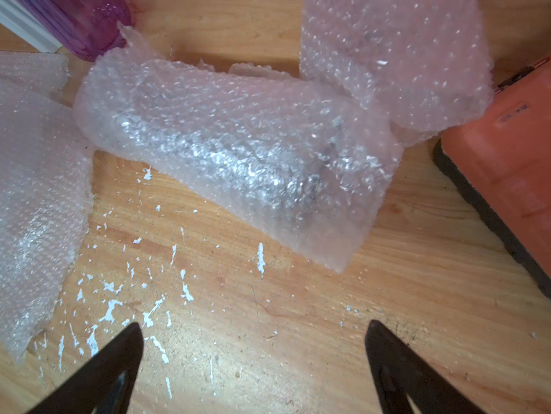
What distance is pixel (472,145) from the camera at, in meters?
0.175 meters
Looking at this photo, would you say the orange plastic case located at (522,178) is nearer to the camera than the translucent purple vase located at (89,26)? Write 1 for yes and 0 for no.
1
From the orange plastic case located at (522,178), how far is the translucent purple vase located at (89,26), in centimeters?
49.0 centimeters
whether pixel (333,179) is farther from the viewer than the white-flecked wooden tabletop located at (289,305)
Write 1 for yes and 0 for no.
0
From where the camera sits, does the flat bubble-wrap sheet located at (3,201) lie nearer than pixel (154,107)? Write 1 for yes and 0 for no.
0
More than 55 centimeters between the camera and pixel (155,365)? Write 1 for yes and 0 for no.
0
